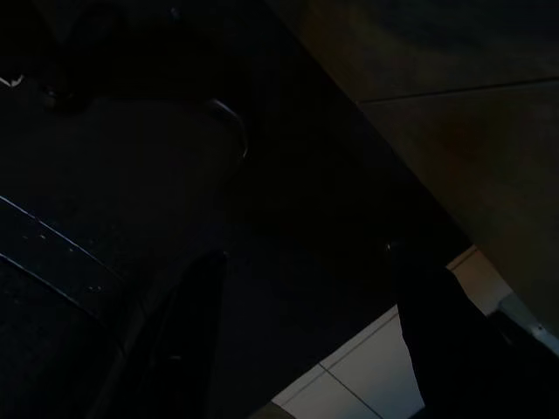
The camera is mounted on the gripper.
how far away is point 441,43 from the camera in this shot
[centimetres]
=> 20.3 cm.
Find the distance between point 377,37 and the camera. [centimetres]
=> 26.9 cm.
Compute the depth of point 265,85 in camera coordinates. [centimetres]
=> 58.7 cm.
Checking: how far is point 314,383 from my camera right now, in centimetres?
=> 79.7 cm.
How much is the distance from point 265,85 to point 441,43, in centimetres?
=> 41.4 cm.
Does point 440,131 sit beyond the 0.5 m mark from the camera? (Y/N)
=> N.
